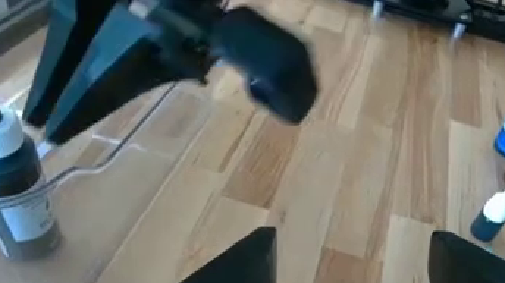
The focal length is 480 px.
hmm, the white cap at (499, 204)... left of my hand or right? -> Right.
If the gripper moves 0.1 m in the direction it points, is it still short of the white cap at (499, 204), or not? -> Yes.
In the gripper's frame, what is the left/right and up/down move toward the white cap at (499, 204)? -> Right by 0.120 m and down by 0.084 m.
